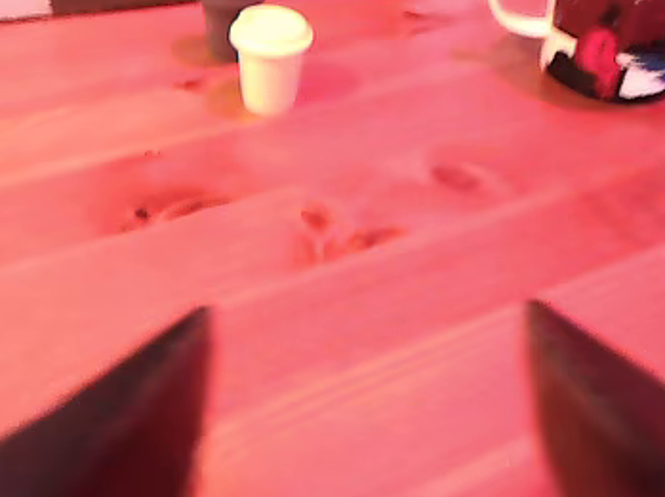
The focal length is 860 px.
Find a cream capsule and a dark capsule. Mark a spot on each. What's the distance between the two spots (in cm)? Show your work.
Cream capsule: at (269, 59), depth ≈ 37.6 cm
Dark capsule: at (225, 2), depth ≈ 40.8 cm
Offset in the image plane ≈ 3.8 cm
Depth offset = 40.8 − 37.6 = 3.2 cm
Straight-line distance = √(offset in the image plane² + depth offset²) = √(3.8² + 3.2²) = 5.0 cm
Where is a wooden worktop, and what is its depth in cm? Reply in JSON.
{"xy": [345, 303], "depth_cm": 30.7}
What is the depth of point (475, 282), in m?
0.320
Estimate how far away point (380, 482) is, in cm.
25.0
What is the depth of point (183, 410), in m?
0.111
